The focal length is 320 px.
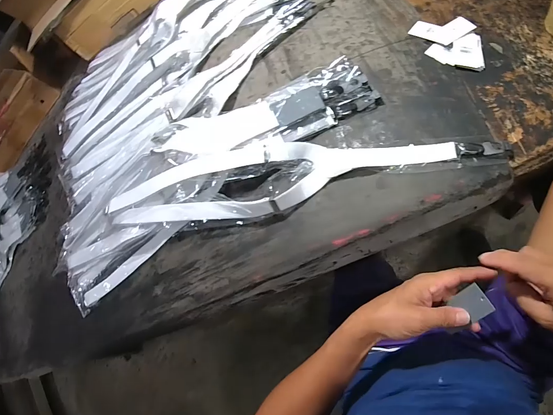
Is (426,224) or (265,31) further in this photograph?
(265,31)

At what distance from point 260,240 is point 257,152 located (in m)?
0.126

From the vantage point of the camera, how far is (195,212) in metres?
0.488

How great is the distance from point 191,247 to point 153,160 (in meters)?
0.162

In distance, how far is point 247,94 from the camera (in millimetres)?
544

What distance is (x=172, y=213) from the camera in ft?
1.641

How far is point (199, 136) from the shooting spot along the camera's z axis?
52.1 cm

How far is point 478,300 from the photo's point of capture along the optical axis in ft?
0.908

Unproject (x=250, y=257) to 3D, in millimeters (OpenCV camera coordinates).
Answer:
(-39, 72, 466)

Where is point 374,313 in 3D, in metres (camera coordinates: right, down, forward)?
(0.102, 0.116, 0.321)

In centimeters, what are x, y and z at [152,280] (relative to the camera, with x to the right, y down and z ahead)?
(-22.2, 12.3, 52.2)

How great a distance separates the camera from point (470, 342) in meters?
0.359

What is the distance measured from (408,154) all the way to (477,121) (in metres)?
0.122

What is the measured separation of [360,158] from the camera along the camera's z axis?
43.2 cm

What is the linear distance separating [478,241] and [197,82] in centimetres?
108.3

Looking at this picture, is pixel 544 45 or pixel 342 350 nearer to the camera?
pixel 342 350

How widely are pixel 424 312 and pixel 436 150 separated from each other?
8.75 inches

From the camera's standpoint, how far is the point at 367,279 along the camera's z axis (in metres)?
1.112

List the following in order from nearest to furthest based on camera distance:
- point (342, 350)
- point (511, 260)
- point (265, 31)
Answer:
point (511, 260)
point (342, 350)
point (265, 31)

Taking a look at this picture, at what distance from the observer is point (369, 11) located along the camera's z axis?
503 mm

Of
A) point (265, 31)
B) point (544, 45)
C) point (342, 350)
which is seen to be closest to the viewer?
point (342, 350)

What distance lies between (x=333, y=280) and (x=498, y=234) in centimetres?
65.2

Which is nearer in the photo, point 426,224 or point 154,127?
point 426,224
